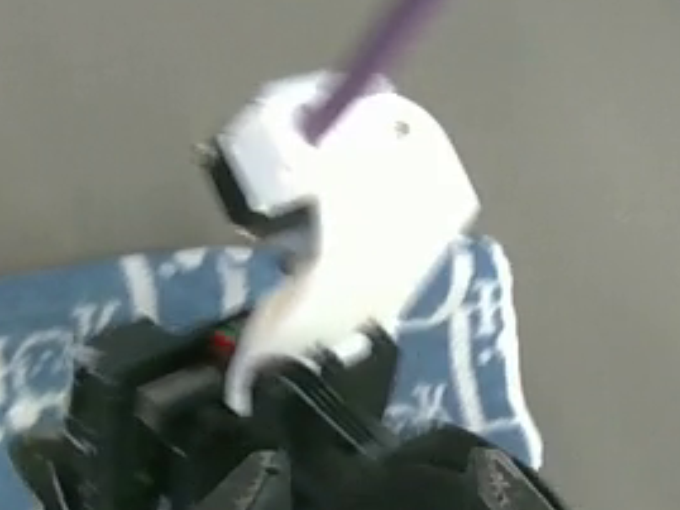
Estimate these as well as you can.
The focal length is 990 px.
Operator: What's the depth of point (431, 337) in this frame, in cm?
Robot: 46 centimetres
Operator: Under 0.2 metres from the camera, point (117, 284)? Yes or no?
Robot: no
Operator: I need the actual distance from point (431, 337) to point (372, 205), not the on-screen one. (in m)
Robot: 0.25 metres
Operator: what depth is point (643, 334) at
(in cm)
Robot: 55 centimetres
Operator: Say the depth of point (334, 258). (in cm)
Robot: 22 centimetres
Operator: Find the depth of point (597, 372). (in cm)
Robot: 53 centimetres
